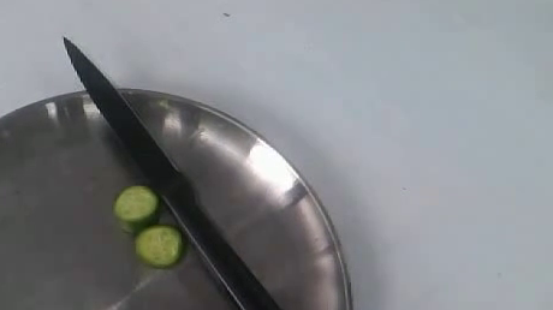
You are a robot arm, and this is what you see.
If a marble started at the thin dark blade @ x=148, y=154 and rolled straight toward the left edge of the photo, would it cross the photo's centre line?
No.
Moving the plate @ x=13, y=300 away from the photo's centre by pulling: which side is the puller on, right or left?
Left.
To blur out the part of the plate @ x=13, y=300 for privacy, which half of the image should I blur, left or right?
Left.
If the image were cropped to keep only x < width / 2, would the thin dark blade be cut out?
No.
